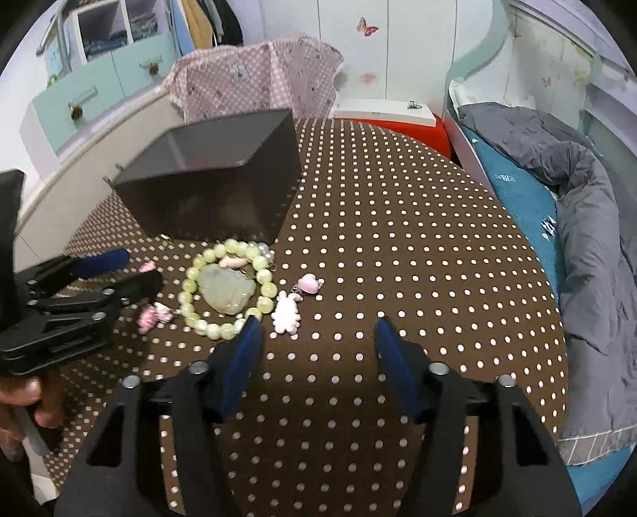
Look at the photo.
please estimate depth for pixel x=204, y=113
roughly 83.5 cm
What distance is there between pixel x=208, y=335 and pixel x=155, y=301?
roughly 6.0 cm
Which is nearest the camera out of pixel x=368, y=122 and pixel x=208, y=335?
pixel x=208, y=335
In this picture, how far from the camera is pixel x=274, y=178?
roughly 15.8 cm
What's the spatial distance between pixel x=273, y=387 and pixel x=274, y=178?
roughly 12.9 cm
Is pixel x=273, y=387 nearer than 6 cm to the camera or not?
nope
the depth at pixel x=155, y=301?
roughly 15.1 cm
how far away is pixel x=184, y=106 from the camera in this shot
roughly 76.6 cm
